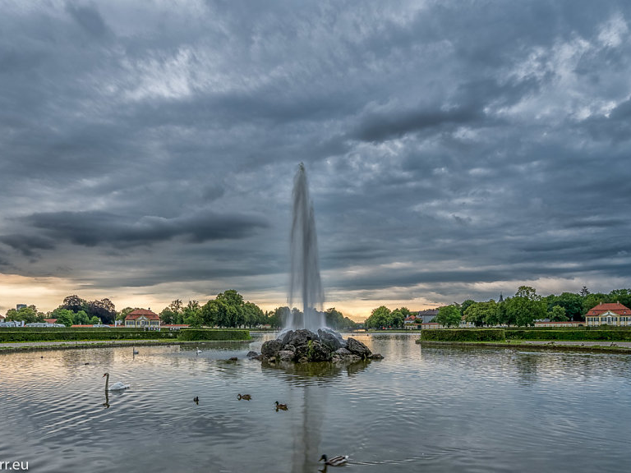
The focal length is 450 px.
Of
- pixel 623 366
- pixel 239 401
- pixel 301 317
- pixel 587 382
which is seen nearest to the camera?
pixel 239 401

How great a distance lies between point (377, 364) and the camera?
1737 inches

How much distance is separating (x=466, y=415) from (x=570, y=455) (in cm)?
598

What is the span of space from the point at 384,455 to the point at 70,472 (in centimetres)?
1000

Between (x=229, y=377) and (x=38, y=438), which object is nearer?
(x=38, y=438)

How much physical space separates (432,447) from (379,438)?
2.02 meters

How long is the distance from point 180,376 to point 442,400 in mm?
19619

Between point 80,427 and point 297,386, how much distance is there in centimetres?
1434

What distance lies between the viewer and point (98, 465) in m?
14.3

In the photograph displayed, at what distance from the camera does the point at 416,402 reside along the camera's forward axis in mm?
24177

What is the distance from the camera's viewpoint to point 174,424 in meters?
19.4

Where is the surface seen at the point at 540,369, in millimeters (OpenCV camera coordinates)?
(18664, 11167, 37869)

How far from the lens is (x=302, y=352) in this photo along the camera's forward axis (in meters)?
45.1

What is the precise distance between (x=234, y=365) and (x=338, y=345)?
41.1ft

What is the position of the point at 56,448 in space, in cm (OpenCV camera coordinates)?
(-912, 749, 1580)

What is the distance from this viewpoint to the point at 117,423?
19460 mm

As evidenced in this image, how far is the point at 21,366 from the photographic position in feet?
127

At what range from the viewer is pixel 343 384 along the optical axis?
30.6m

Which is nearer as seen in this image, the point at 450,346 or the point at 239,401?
the point at 239,401

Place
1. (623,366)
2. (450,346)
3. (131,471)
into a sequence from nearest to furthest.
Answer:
(131,471)
(623,366)
(450,346)

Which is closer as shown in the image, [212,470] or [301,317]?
[212,470]

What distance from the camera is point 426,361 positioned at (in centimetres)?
4628

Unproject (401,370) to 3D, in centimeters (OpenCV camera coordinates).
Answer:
(725, 1144, 3842)
